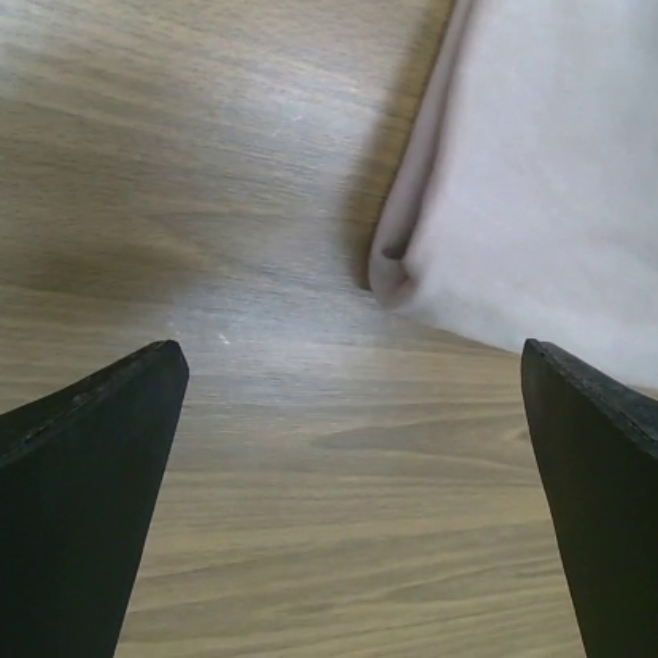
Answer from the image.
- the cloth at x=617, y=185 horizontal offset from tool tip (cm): right: 9.9
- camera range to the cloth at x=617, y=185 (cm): 23.8
